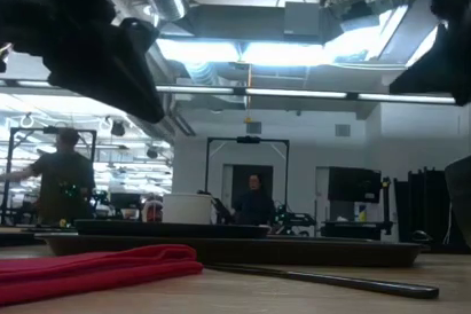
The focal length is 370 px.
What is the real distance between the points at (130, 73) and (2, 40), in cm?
8.6
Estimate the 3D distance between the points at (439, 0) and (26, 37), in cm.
39.2
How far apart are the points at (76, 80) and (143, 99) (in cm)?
5.0
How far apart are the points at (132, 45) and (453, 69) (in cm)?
30.0
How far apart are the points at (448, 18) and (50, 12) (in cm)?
39.3
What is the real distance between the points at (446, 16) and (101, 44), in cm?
36.3
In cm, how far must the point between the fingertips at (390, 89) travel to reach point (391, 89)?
0.6
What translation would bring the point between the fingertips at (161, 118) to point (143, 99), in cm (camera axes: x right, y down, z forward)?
-1.0, -1.3, -1.2
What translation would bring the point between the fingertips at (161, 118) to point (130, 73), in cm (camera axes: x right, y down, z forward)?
-1.8, -3.1, -1.7
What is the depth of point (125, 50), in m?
0.299
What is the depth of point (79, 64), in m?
0.276
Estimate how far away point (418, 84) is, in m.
0.391
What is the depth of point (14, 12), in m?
0.203
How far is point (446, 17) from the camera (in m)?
0.424
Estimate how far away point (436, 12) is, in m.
0.428
